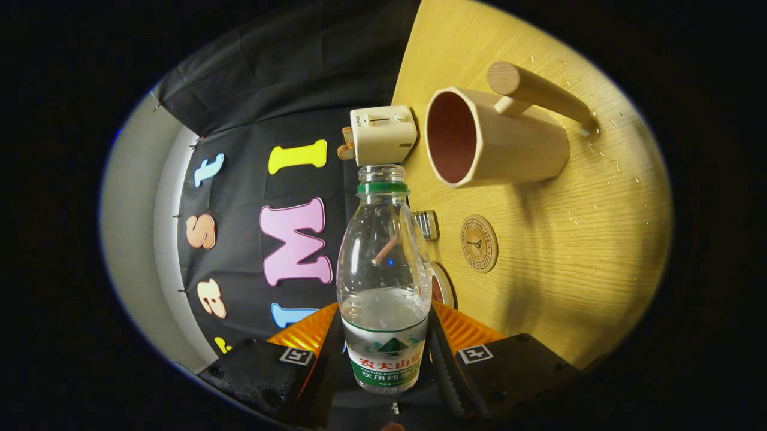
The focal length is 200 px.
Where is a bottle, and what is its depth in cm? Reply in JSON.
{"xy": [383, 281], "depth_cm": 10.0}
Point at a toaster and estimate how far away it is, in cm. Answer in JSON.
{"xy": [383, 134], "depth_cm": 41.0}
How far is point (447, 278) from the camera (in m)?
0.406
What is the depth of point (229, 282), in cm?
61.7
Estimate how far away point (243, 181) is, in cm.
72.8
